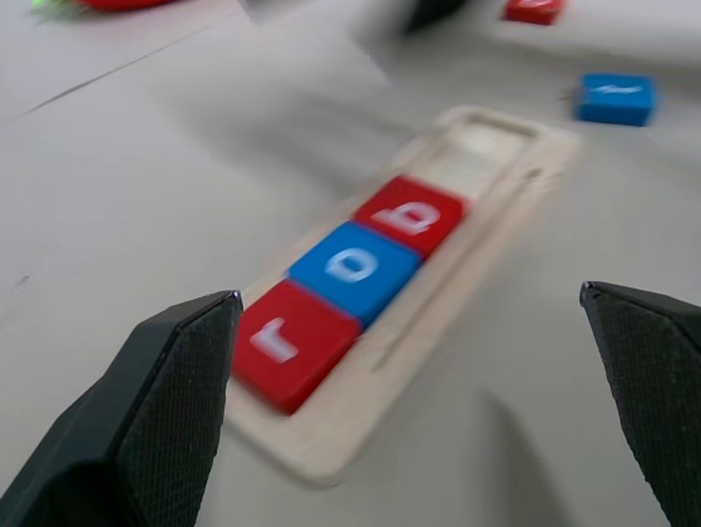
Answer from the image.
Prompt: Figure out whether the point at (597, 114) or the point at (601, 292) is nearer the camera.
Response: the point at (601, 292)

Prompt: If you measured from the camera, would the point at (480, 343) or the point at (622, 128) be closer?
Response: the point at (480, 343)

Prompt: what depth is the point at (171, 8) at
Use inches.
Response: 15.2 inches

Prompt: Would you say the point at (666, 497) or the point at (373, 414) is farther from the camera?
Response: the point at (373, 414)

